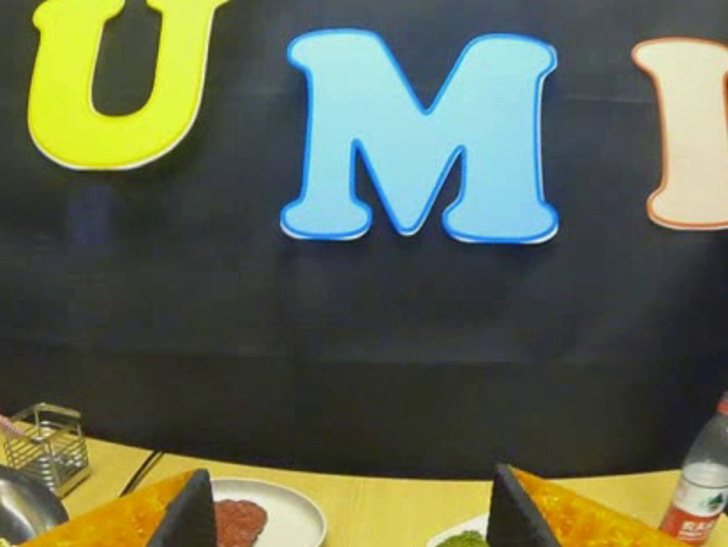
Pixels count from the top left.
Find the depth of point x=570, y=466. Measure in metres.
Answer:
Looks like 0.727 m.
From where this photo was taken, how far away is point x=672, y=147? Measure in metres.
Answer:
Around 0.681 m.
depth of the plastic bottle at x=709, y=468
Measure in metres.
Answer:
Looks like 0.439 m.
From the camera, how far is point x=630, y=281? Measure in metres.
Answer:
Somewhere near 0.703 m.
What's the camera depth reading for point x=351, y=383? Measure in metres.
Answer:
Its depth is about 0.750 m.
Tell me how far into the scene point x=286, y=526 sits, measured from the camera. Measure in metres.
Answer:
It's 0.564 m away.
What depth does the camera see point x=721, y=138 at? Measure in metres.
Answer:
Point x=721, y=138 sits about 0.669 m away.
